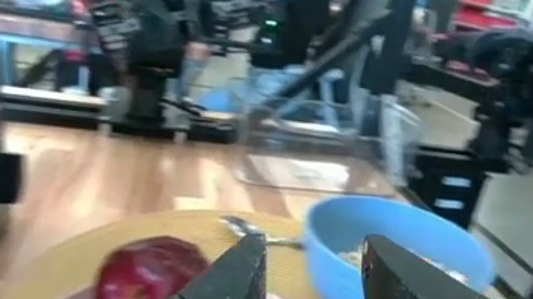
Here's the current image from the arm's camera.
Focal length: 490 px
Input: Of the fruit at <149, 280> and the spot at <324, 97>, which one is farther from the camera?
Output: the spot at <324, 97>
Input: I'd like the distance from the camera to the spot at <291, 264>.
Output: approximately 463 mm
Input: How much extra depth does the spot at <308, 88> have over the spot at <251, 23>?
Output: approximately 182 mm
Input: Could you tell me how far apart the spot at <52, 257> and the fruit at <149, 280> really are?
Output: approximately 168 mm
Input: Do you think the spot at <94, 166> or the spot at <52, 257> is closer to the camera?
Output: the spot at <52, 257>
